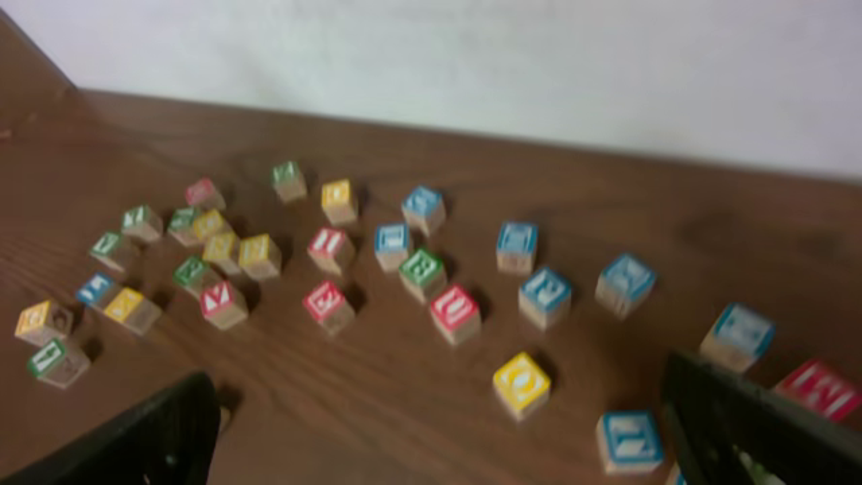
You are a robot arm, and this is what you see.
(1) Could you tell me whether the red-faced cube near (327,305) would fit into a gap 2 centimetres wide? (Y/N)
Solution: N.
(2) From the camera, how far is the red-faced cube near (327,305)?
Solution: 37.4 centimetres.
